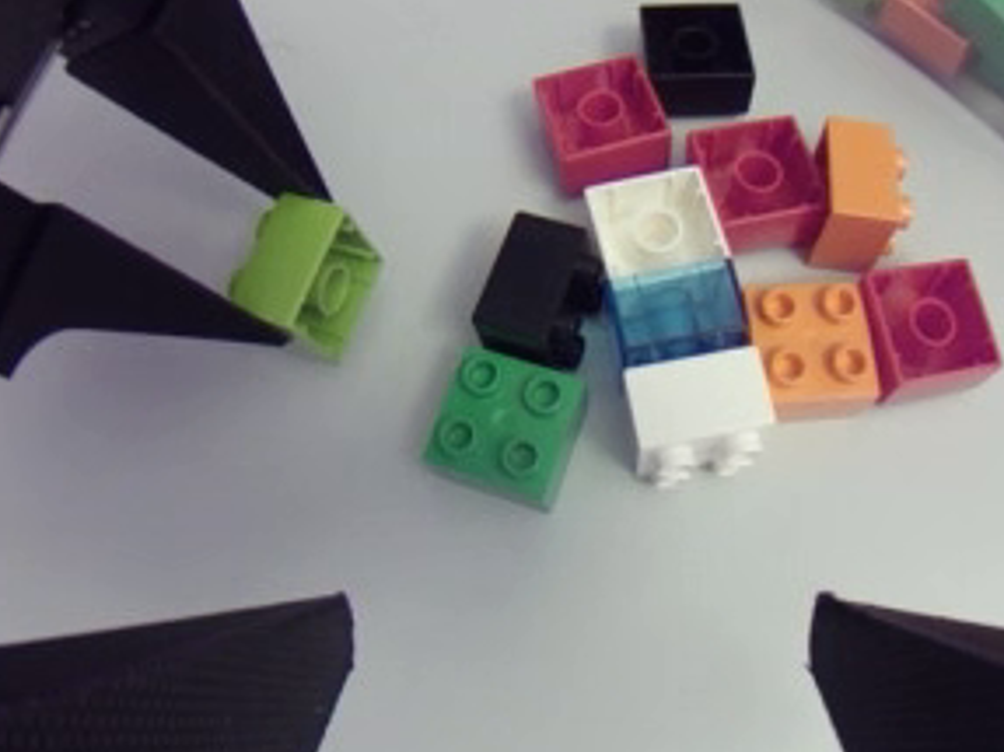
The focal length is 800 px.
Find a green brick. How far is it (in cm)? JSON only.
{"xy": [502, 438], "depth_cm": 18.9}
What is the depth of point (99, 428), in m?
0.216
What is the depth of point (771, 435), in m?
0.207
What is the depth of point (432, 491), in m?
0.206
